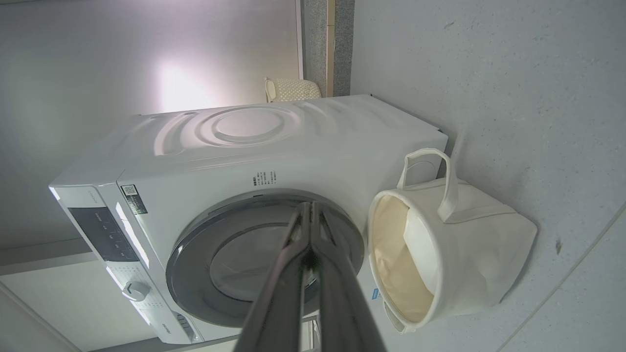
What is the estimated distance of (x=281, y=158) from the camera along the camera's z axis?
0.434 metres
